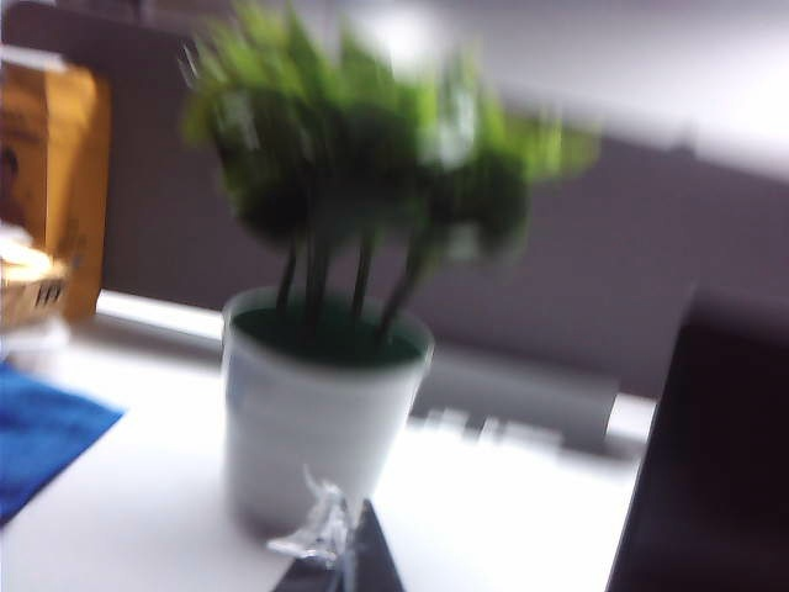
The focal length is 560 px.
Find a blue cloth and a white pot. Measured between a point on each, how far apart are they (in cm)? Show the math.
Blue cloth: at (51, 426), depth ≈ 45.5 cm
White pot: at (327, 419), depth ≈ 37.0 cm
Offset across the image ≈ 23.6 cm
Depth offset = 45.5 − 37.0 = 8.5 cm
Straight-line distance = √(offset across the image² + depth offset²) = √(23.6² + 8.5²) = 25.1 cm
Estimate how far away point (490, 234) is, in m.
0.34
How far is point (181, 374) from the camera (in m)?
0.60
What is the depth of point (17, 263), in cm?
53.7
